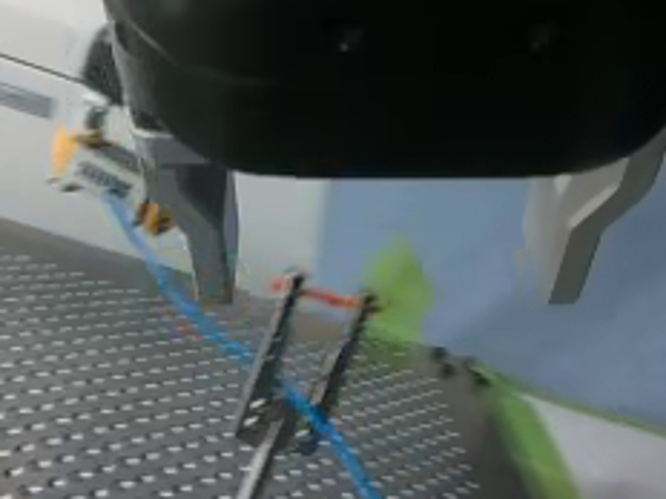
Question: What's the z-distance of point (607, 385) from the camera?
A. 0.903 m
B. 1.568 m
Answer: A

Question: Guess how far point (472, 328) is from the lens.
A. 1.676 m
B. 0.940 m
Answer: B

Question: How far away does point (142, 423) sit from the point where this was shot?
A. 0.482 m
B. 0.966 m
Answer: A

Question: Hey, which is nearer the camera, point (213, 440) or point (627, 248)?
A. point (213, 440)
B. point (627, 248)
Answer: A

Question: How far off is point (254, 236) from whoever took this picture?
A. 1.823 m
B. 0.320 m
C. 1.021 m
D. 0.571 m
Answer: C

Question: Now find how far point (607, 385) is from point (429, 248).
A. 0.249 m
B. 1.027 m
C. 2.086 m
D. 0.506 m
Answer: A

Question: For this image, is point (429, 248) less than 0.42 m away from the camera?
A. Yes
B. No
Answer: B

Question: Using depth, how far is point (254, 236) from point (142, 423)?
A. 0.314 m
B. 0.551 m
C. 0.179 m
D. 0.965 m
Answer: B

